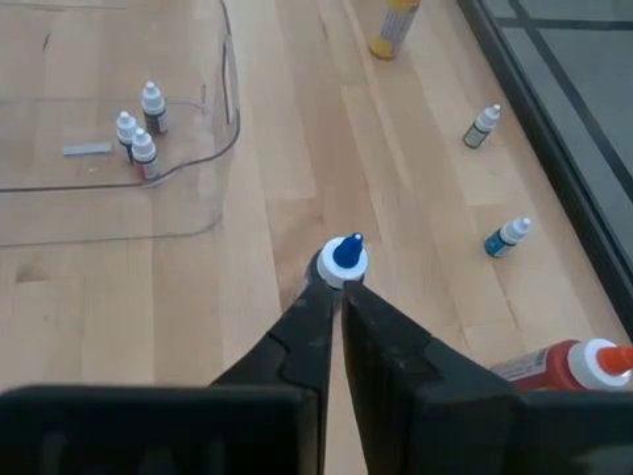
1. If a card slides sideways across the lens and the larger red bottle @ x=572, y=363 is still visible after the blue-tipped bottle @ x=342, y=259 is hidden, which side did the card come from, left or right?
Left.
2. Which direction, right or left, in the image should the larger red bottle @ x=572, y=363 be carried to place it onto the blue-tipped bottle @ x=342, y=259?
Left.
